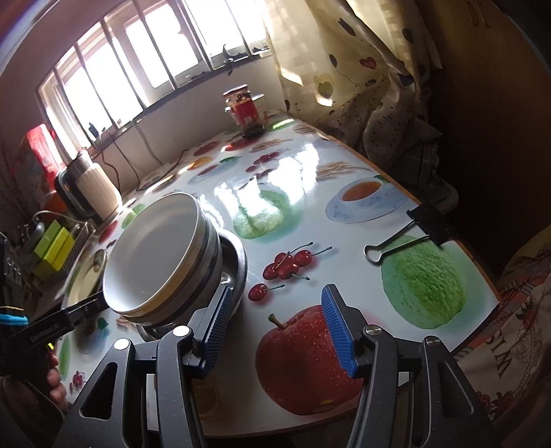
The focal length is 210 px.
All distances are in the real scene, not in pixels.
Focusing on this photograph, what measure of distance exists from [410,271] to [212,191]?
323 mm

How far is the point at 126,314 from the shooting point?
0.348ft

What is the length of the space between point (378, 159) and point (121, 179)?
0.915 meters

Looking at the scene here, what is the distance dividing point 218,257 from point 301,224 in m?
0.110

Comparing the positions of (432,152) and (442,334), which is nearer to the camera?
(442,334)

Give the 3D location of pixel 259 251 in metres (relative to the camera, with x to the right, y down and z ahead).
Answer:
(-0.016, 0.019, 0.220)

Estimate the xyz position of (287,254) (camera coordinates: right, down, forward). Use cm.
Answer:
(1.1, 2.0, 20.4)

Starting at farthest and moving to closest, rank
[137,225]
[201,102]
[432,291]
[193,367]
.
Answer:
[201,102] → [137,225] → [432,291] → [193,367]

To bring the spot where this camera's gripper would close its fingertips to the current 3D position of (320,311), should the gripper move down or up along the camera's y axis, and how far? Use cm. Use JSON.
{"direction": "down", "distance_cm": 2.3}

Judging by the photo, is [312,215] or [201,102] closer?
[312,215]

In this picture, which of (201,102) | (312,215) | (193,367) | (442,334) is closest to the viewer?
(193,367)

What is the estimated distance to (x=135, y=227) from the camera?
0.563 feet

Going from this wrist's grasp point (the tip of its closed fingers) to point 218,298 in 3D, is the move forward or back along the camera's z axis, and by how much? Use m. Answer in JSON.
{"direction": "back", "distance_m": 0.029}

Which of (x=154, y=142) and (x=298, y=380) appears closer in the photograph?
(x=298, y=380)

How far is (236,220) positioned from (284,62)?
53.7 centimetres

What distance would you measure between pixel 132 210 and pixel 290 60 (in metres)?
0.611

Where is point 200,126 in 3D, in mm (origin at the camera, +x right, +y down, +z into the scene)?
(-265, -382, 650)

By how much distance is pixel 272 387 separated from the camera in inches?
4.81

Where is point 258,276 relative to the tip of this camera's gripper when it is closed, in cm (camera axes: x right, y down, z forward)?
(-1.7, 0.5, 6.9)

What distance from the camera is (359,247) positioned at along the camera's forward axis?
18.0 centimetres

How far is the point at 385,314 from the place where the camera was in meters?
0.131

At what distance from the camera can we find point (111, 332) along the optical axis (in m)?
0.207

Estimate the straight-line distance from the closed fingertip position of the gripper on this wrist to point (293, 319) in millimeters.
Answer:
43

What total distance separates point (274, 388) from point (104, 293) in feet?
0.484

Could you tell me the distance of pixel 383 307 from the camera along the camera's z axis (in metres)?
0.135

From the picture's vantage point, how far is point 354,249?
0.592ft

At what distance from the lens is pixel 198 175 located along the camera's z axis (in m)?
0.438
